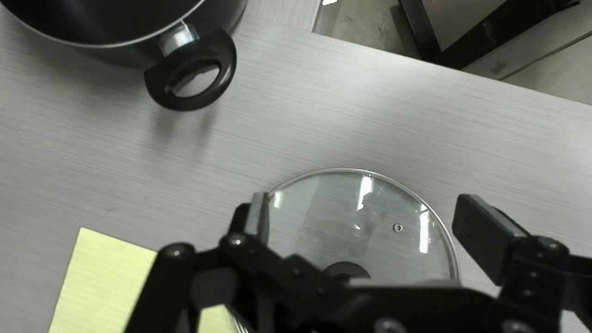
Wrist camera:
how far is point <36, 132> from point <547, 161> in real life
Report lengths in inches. 23.2 inches
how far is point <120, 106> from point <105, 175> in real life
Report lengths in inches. 3.3 inches
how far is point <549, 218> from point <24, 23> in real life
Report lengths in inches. 21.5 inches
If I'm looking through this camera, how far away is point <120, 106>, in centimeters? 40.1 centimeters
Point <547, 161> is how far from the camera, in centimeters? 37.3 centimeters
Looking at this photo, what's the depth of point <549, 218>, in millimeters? 373 millimeters
